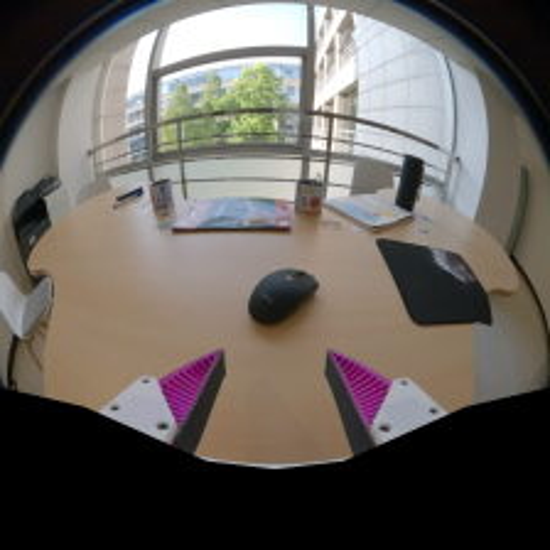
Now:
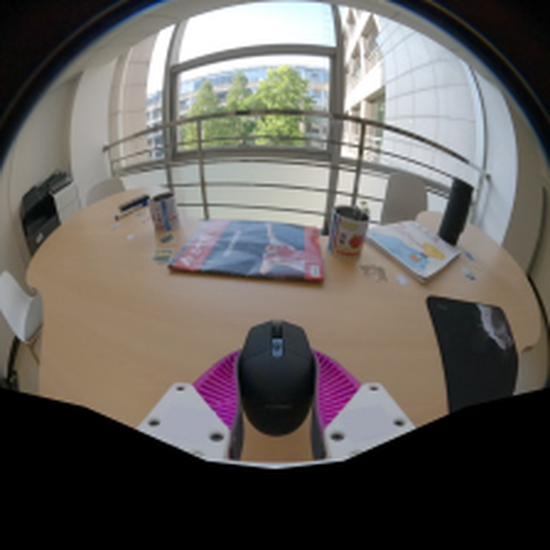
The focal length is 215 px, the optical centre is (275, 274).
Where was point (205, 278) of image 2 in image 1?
[201, 234]
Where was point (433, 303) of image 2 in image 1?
[383, 243]
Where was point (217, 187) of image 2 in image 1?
[196, 183]
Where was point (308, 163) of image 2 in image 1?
[280, 156]
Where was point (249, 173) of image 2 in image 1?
[226, 168]
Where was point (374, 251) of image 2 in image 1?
[332, 212]
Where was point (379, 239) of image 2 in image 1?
[337, 204]
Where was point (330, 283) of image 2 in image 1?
[296, 231]
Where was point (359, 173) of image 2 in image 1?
[329, 162]
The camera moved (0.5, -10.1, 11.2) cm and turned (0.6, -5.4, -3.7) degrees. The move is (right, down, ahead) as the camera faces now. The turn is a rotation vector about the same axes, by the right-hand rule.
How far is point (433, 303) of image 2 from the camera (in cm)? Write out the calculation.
In image 1: (383, 243)
Lens distortion: too large to triangulate
Depth ≈ 30.3 cm
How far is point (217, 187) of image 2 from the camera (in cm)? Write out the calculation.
In image 1: (196, 183)
Lens distortion: too large to triangulate
Depth ≈ 176.3 cm
